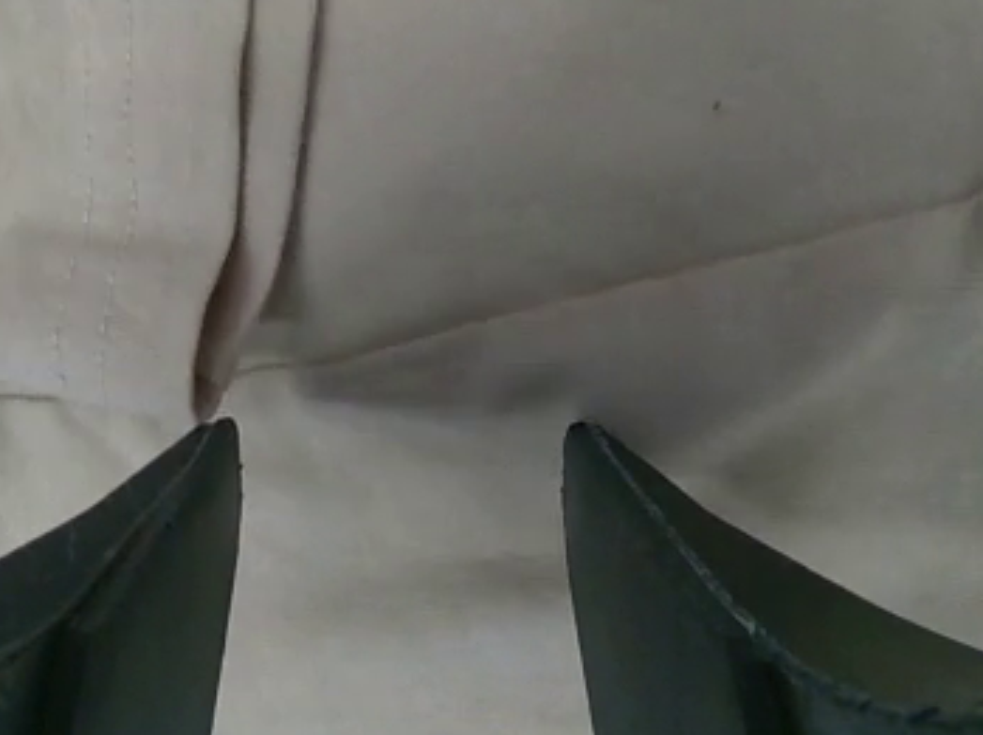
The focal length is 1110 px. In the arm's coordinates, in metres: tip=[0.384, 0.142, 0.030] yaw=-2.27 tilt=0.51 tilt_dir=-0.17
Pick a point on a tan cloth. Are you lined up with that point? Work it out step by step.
Tan cloth: pixel (421, 46)
Where the gripper would land: (433, 387)
Gap right in the picture ~ -0.001 m
Gap up in the picture ~ 0.051 m
Picture right, in the arm's axes = (cos(yaw), sin(yaw)) = (cos(-2.27), sin(-2.27)) = (-0.644, -0.765)
Picture up, in the arm's axes = (-sin(yaw), cos(yaw)) = (0.765, -0.644)
Move = gap right * picture right + gap up * picture up = -0.001 * (-0.644, -0.765) + 0.051 * (0.765, -0.644) = (0.040, -0.032) m
Target = tip + move = (0.384, 0.142) + (0.040, -0.032) = (0.424, 0.110) m
Length of the move = sqrt(0.040**2 + (-0.032)**2) = 0.051 m
Lined up (within 0.02 m)? 0.051 >= 0.02, so no
